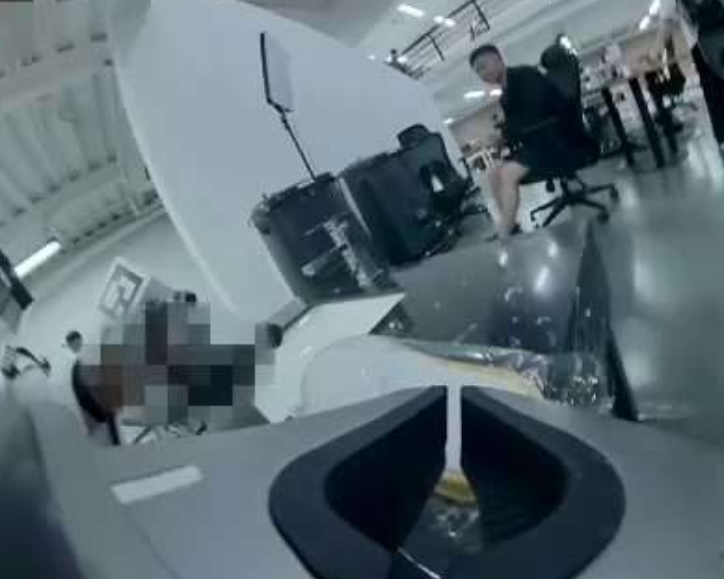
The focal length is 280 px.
- Give me the depth of pixel 384,220.
- About 2.22 m
- Give me the difference in range between pixel 402,194 and pixel 544,304, the first being farther.
- About 2.02 m
- So how far away from us is pixel 391,108 in this picture?
- About 3.29 m
